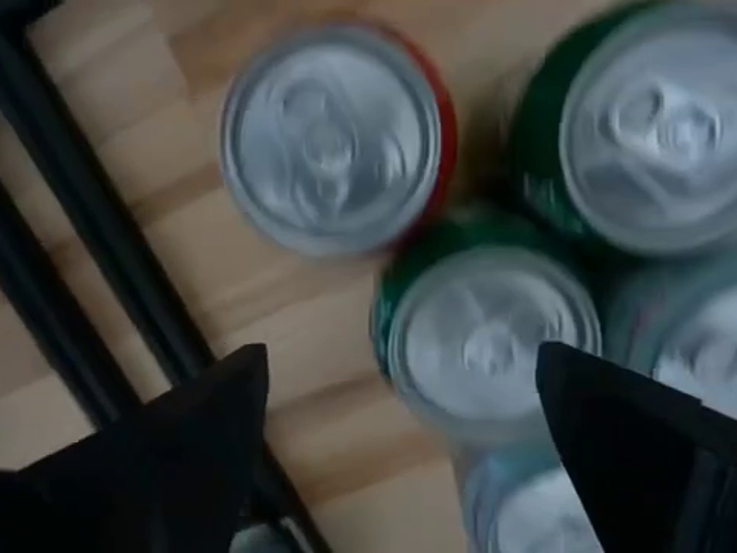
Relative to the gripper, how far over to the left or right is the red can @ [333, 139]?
15 mm to the left
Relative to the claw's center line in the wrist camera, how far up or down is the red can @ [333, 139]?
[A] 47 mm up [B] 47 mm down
[A]
